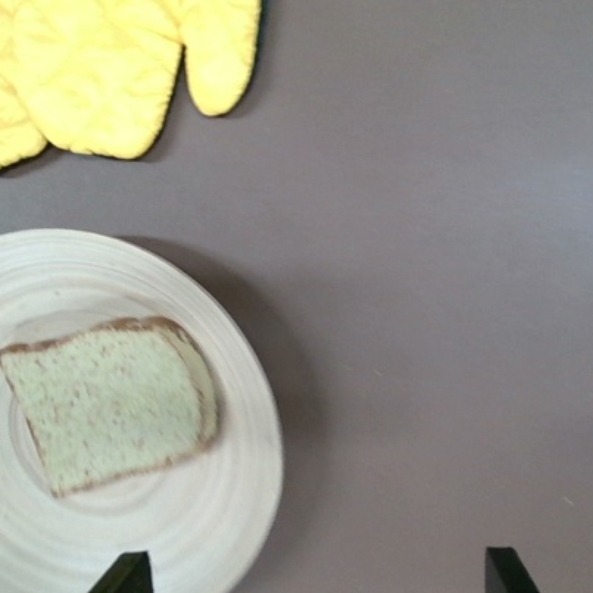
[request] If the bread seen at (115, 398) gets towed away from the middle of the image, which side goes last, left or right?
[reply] right
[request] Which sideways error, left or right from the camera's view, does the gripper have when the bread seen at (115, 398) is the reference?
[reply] right
